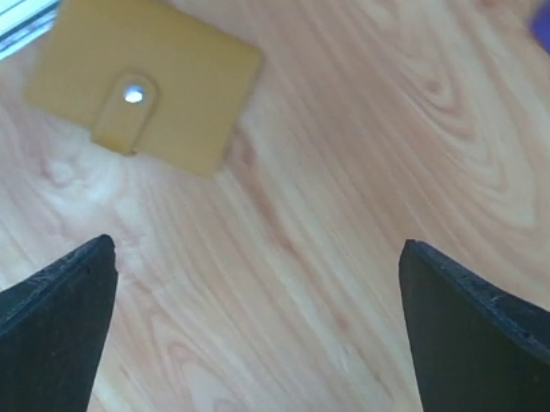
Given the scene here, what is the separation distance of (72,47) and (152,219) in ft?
0.324

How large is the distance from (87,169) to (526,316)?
0.261m

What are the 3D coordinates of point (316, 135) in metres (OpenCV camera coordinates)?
(0.023, -0.040, 0.329)

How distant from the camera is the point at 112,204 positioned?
31.6cm

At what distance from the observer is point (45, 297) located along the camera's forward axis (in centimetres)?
10.1

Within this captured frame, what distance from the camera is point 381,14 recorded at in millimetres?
330

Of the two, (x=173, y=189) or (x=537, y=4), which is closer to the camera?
(x=173, y=189)

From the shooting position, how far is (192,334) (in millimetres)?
326

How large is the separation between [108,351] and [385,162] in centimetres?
18.7

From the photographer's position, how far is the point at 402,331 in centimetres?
34.2

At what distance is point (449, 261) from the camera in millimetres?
127

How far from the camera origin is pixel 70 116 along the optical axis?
11.60 inches

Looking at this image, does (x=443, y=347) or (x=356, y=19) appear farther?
(x=356, y=19)

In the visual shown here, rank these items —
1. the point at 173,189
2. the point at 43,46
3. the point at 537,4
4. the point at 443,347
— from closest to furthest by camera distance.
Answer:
1. the point at 443,347
2. the point at 43,46
3. the point at 173,189
4. the point at 537,4

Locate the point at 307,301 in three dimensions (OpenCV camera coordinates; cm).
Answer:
(1.8, 5.4, 33.4)

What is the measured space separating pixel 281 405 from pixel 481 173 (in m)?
0.177

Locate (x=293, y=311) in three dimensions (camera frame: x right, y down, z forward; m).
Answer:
(0.010, 0.059, 0.333)

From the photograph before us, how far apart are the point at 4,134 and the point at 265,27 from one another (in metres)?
0.153

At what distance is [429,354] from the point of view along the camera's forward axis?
12.5 cm

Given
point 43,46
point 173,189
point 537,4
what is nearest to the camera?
point 43,46

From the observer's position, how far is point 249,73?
306 mm
